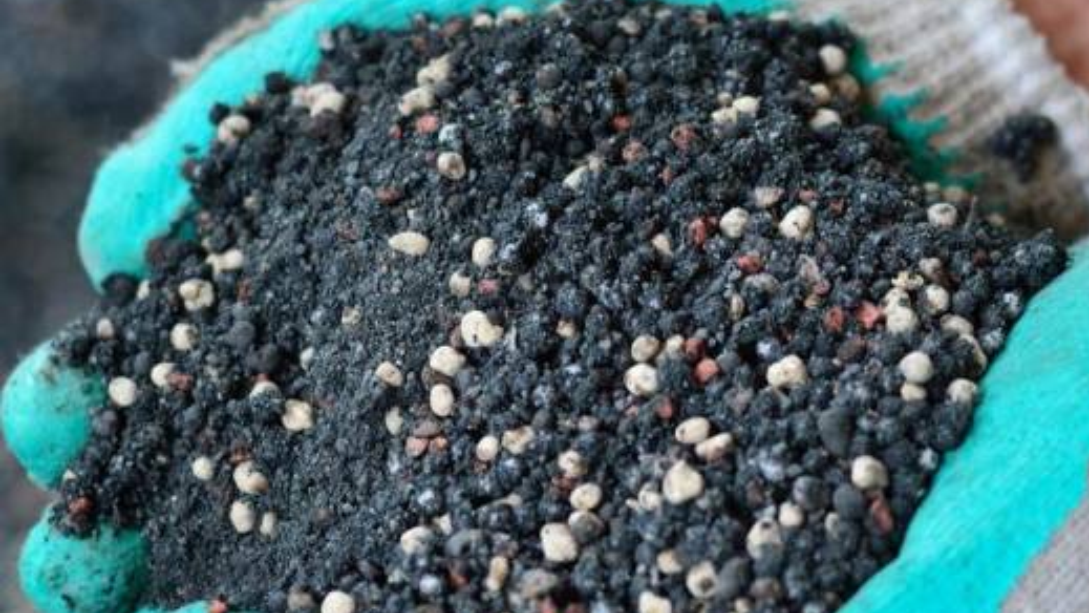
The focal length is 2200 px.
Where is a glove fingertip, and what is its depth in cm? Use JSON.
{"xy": [82, 576], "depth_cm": 34.5}
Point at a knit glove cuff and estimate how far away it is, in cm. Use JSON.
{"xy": [962, 55], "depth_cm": 39.1}
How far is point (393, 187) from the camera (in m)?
0.343
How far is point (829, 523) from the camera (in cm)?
30.5
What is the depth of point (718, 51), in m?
0.356
